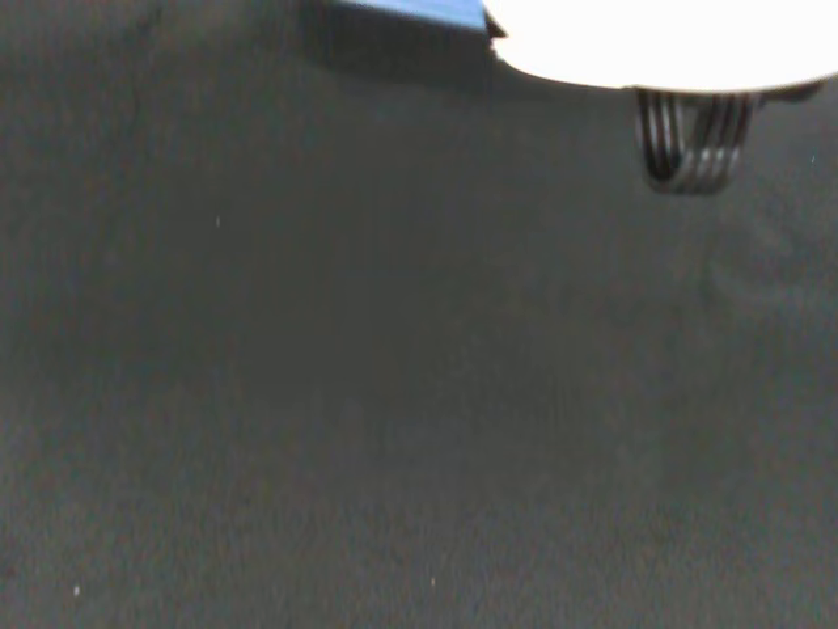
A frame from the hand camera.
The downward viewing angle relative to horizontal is 85 degrees.
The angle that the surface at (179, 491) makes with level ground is 0 degrees.
